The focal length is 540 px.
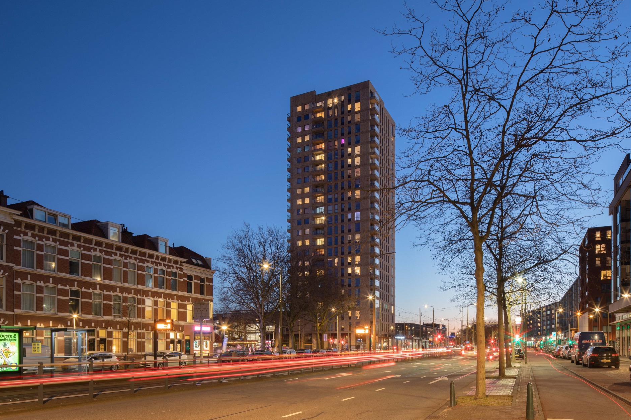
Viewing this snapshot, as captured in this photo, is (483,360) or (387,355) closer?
(483,360)

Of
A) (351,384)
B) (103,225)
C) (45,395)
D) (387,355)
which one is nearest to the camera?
(45,395)

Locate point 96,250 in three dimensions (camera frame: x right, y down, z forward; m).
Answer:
(-18.76, 3.44, 46.45)

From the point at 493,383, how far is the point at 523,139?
13.3 meters

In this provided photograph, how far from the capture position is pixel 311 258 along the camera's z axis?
67990mm

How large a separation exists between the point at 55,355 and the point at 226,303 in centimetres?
2893

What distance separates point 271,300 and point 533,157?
49.3m

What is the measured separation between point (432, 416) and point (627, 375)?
25.9m

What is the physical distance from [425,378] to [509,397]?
14.4 m

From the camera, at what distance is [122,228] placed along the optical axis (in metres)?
56.0

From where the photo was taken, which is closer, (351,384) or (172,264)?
(351,384)

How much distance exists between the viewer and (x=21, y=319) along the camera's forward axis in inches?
1528

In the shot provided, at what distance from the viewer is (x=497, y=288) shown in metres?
30.6

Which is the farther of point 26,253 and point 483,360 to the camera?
point 26,253

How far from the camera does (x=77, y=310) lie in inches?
1725

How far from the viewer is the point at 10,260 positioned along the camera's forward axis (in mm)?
37731

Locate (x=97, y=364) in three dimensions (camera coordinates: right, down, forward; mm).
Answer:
(-8567, 6066, 21298)

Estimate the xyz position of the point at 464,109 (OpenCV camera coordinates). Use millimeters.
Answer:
(4607, -3100, 16631)

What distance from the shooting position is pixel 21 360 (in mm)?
27663

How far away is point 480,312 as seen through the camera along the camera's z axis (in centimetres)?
1579

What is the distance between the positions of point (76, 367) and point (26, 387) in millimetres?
9674

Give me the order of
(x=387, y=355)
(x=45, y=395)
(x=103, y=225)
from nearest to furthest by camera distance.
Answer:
(x=45, y=395) → (x=103, y=225) → (x=387, y=355)

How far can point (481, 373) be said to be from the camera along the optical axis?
15.9 metres
